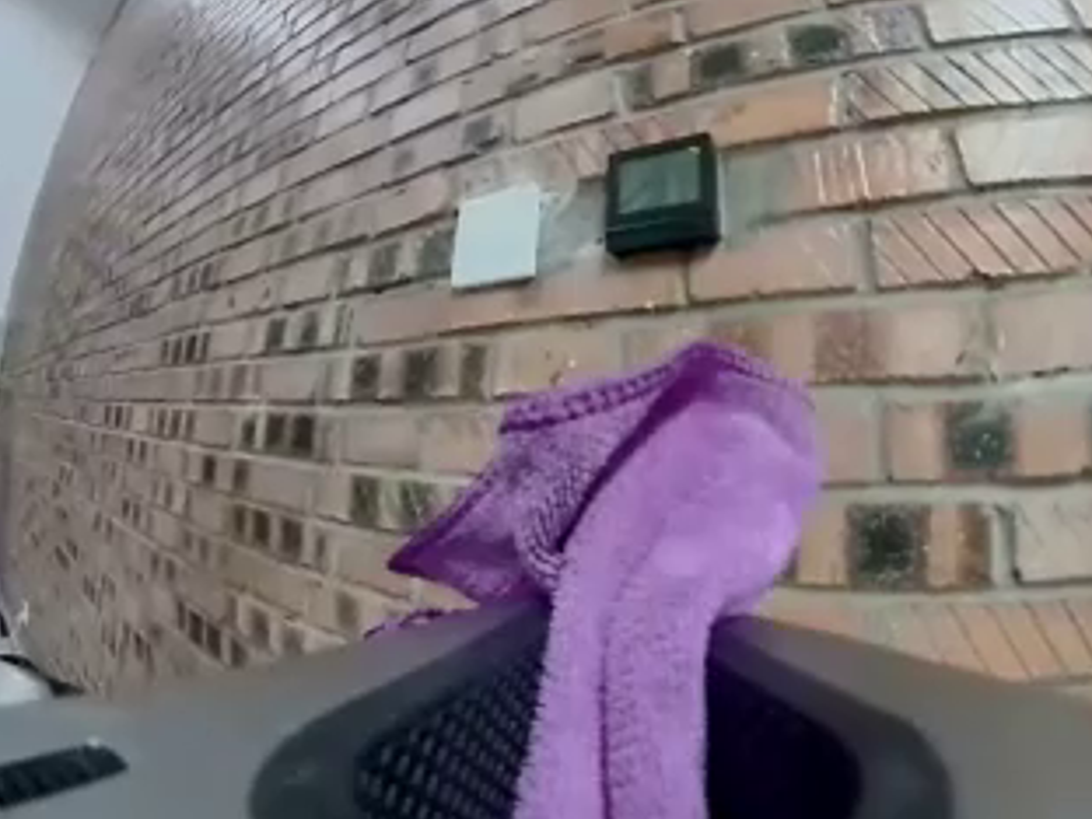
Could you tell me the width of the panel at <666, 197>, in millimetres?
about 91 millimetres

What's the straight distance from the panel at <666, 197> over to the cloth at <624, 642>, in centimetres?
about 34.5 centimetres

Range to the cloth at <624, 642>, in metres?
about 0.086 metres

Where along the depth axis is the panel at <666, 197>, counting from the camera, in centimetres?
about 38.8 centimetres

